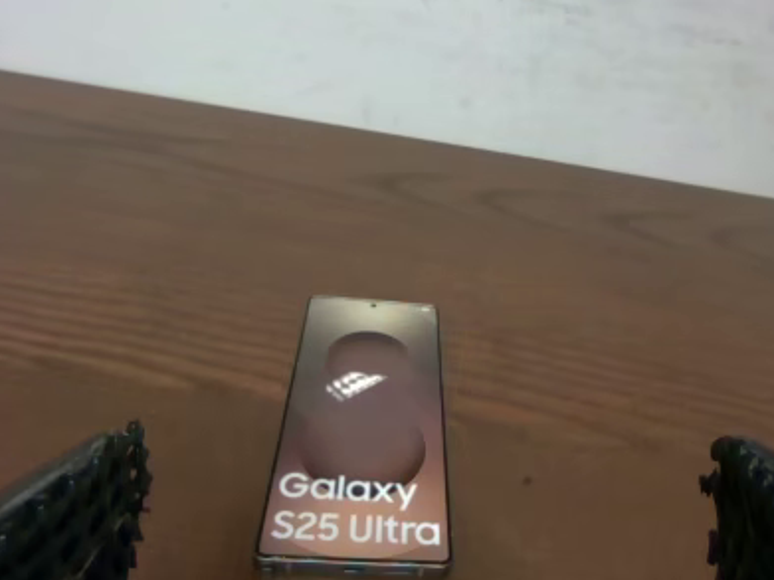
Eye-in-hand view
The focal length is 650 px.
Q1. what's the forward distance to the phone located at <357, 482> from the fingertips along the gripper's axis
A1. roughly 12.9 cm

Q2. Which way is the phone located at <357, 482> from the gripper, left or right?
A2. left

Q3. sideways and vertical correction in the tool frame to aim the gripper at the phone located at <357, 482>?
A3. left 3.6 cm / down 13.8 cm

